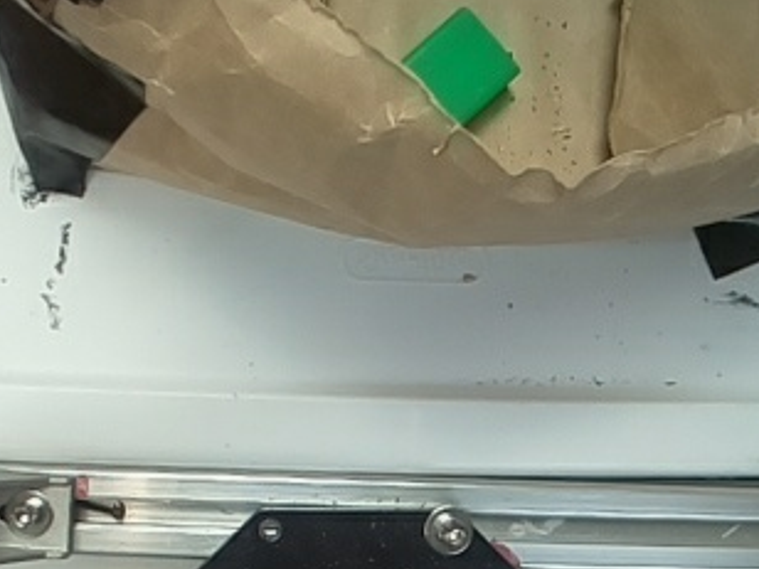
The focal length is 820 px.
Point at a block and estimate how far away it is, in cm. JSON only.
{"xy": [464, 60], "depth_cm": 26.9}
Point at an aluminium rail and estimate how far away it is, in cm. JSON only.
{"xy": [516, 525], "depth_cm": 28.6}
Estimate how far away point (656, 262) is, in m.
0.289
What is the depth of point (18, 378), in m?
0.286
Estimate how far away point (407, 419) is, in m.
0.286
